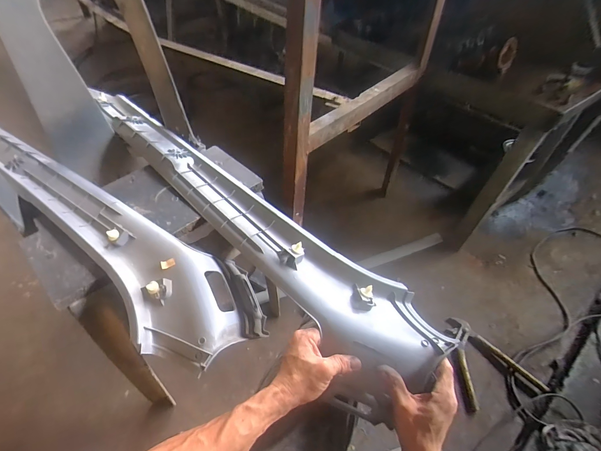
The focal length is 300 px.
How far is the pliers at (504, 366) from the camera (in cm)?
80.9
